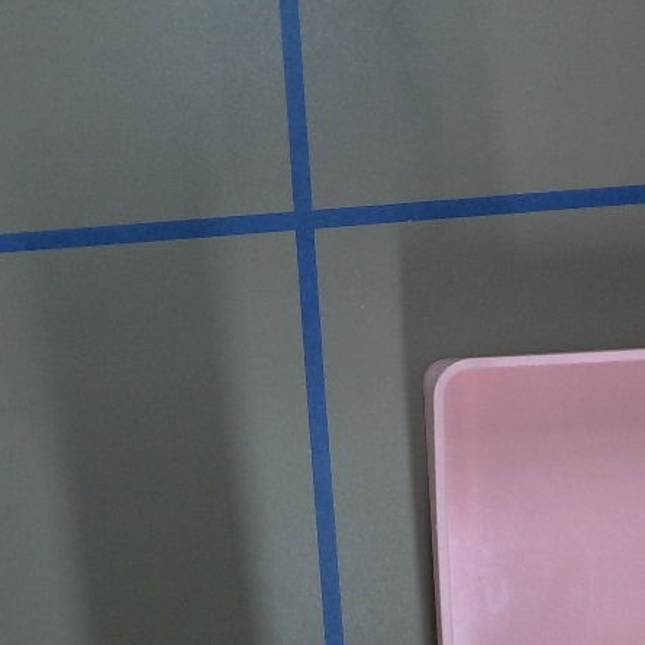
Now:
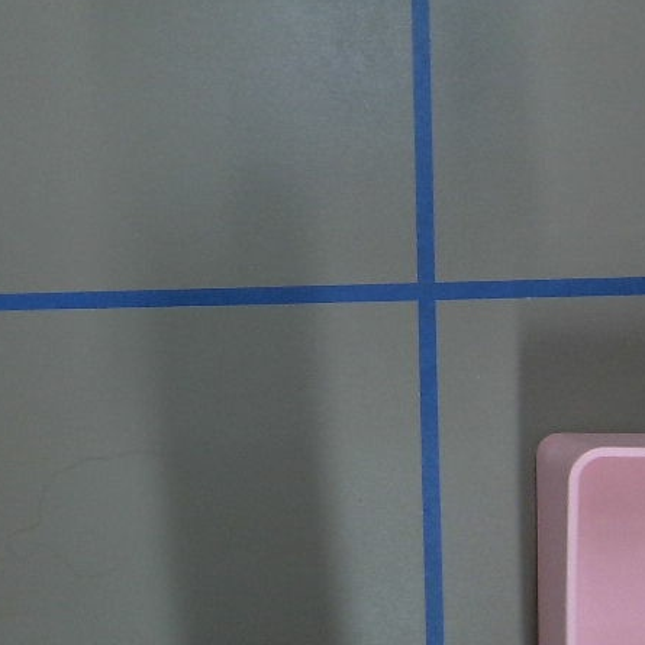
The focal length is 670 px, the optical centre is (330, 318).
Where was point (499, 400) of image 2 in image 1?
[384, 330]
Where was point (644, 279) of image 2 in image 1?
[526, 197]
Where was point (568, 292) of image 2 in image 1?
[450, 214]
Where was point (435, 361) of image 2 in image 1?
[317, 293]
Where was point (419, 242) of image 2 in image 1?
[294, 168]
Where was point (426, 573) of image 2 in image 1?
[318, 512]
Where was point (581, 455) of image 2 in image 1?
[445, 370]
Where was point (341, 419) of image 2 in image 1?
[221, 360]
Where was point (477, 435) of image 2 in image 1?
[363, 368]
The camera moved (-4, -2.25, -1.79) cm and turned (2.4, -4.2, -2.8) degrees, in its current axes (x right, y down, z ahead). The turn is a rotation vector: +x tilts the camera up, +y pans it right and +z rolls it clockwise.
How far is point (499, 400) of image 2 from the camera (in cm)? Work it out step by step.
Match in image 1: (384, 330)
Lens distortion: small
With the camera's turn undone = (384, 330) rotated by (-2.4, 4.2, 2.8) degrees = (433, 362)
Disparity in x = 433 - 499 = -66 px
Pixels from centre = 433 - 330 = 103 px
Depth = (focal length · move right - pixels from centre · move ahead) / disparity = (670 · (-4) - 103 · (-1.79)) / (-66) = (-2680 - (-184.37)) / (-66) = -2495.63 / (-66) = 37.8 cm
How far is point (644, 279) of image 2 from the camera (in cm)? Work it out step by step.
Match in image 1: (526, 197)
Lens distortion: small
With the camera's turn undone = (526, 197) rotated by (-2.4, 4.2, 2.8) degrees = (584, 234)
Disparity in x = 584 - 644 = -60 px
Pixels from centre = 584 - 330 = 254 px
Depth = (focal length · move right - pixels from centre · move ahead) / disparity = (670 · (-4) - 254 · (-1.79)) / (-60) = (-2680 - (-454.66)) / (-60) = -2225.34 / (-60) = 37.1 cm
